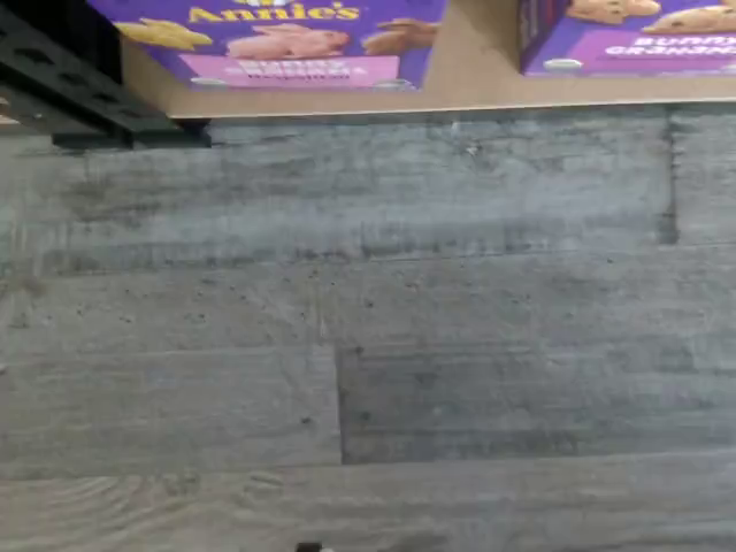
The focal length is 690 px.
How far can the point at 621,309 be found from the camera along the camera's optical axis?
0.482 metres

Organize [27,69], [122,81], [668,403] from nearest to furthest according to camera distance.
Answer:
[27,69] < [122,81] < [668,403]

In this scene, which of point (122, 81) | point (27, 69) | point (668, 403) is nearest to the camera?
point (27, 69)

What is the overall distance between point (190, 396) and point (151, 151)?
0.174 m

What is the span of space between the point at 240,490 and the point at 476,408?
6.93 inches

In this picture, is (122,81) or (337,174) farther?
(337,174)

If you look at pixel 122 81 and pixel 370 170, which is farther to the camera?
pixel 370 170

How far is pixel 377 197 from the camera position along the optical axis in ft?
1.594

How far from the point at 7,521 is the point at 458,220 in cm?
38.4

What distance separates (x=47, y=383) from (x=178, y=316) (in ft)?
0.340

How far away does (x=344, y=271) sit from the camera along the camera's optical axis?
1.597 feet

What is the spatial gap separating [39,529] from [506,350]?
354 mm

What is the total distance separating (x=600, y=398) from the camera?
1.585 ft

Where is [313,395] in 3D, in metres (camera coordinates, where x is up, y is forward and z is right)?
(-0.075, 0.488, -0.046)

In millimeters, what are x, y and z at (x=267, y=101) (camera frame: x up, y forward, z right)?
(112, 416, -66)

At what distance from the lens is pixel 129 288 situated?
491 mm

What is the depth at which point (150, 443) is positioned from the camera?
492mm

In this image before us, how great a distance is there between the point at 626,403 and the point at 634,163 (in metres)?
0.165

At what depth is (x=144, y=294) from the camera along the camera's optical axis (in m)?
0.491

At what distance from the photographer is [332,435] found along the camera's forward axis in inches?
19.24

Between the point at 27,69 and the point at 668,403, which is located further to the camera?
the point at 668,403

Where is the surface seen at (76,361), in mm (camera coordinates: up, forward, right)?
(-51, 492, -213)

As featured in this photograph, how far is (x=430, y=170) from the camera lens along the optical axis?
0.485 meters
